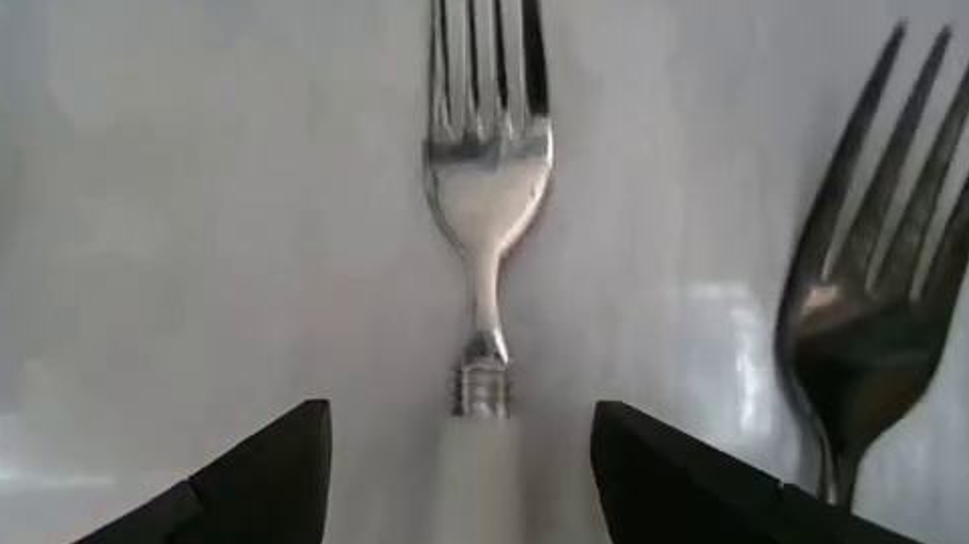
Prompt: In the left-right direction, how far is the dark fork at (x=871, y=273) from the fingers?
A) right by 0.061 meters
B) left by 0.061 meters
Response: A

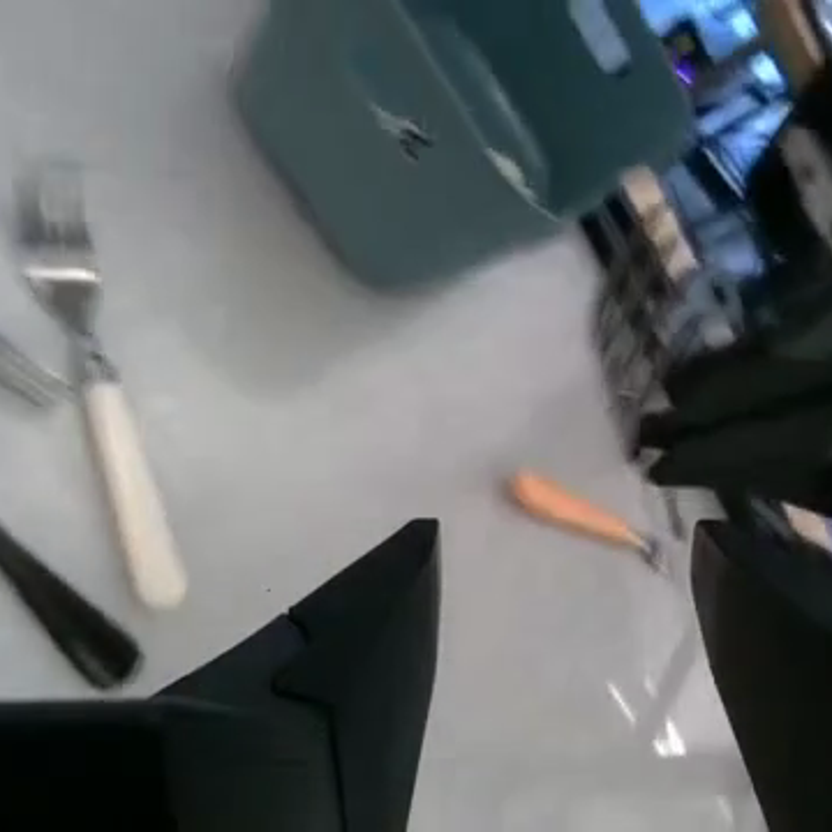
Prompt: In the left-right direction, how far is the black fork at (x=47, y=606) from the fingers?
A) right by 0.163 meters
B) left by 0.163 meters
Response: B

